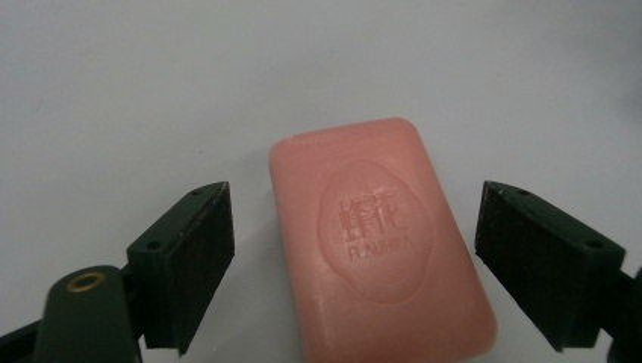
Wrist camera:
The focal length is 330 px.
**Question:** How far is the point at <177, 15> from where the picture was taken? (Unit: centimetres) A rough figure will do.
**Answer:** 17 cm

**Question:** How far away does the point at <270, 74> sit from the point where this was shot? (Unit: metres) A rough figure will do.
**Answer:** 0.16 m

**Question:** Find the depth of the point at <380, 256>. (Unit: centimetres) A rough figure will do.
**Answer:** 9 cm

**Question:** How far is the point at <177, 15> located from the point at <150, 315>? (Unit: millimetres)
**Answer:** 164 mm

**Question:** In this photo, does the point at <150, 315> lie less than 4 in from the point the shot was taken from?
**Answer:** yes

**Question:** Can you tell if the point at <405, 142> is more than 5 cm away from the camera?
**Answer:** yes

